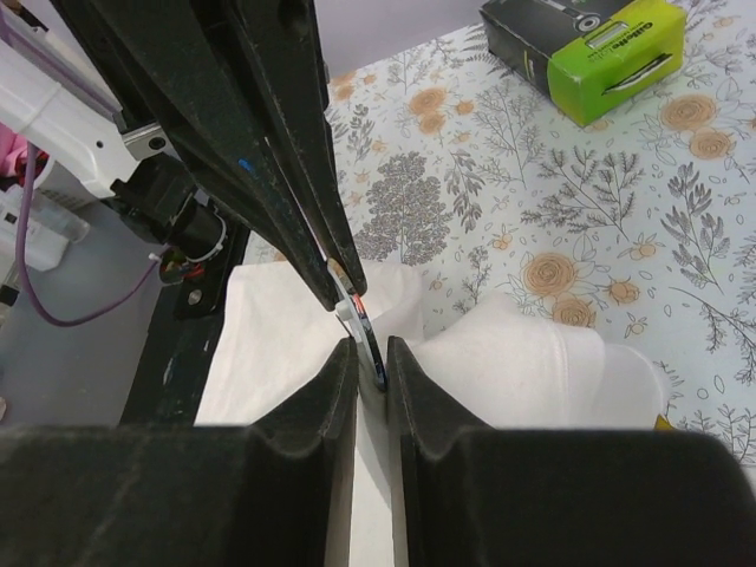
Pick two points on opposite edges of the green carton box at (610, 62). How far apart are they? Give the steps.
Actual size: about 16.6 cm
Edge pixels: (504, 62), (682, 62)
Size in the image = 682 - 504 = 178 px
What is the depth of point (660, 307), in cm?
31.7
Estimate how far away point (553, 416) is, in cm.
16.8
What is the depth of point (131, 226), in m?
0.488
